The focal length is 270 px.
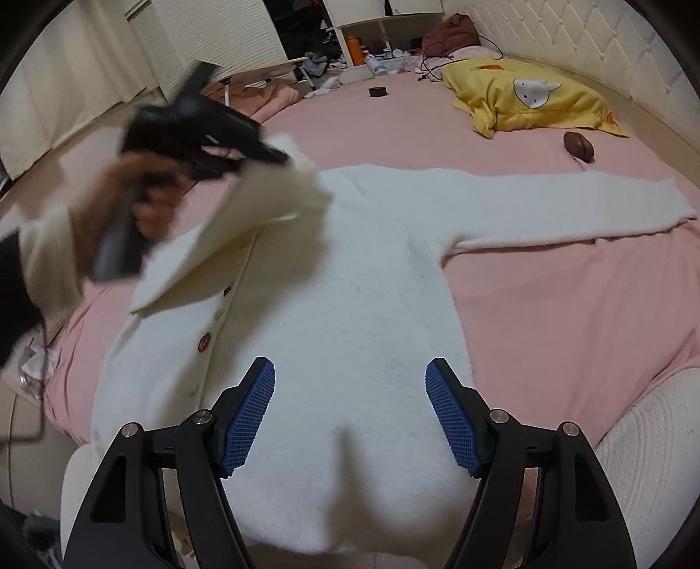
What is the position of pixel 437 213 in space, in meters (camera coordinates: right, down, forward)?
(0.100, -0.090, 0.280)

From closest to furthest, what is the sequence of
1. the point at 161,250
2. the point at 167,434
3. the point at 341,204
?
the point at 167,434 < the point at 341,204 < the point at 161,250

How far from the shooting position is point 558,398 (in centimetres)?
13.1

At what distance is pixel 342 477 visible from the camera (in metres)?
0.154

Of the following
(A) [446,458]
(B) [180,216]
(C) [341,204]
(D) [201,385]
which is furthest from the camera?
(B) [180,216]

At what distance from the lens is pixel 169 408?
224mm

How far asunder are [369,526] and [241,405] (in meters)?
0.139

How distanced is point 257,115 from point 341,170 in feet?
3.239

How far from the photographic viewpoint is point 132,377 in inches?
10.75

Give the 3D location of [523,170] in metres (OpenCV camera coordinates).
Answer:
(0.261, -0.184, 0.306)

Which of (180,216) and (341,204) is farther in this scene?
(180,216)

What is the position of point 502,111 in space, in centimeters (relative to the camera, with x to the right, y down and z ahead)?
(30.3, -35.8, 37.3)

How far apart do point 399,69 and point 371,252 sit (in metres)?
1.513

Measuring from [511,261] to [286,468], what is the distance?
0.264m

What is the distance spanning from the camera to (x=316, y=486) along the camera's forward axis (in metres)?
0.156

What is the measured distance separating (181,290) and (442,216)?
14.56 inches

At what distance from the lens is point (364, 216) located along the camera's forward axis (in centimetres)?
31.5

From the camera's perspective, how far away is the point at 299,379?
8.19 inches

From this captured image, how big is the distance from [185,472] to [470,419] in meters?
0.086

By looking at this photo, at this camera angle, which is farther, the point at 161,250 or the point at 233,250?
the point at 161,250

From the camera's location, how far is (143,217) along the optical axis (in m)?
0.155

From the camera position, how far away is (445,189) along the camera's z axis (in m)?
0.307
